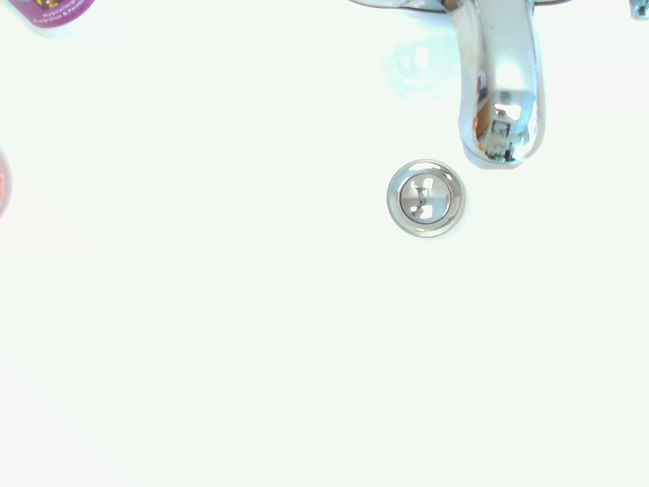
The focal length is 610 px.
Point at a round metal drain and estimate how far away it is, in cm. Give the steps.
Position in the image: (424, 192)
Opposite edges: (426, 159), (426, 236)
Apparent size = 236 - 159 = 77 px
True size ~ 5.6 cm
Distance = focal length * true size / apparent size = 610 * 5.6 / 77 = 44.4 cm
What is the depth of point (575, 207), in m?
0.441
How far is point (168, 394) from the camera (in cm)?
44.9
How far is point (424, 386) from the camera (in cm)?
43.9
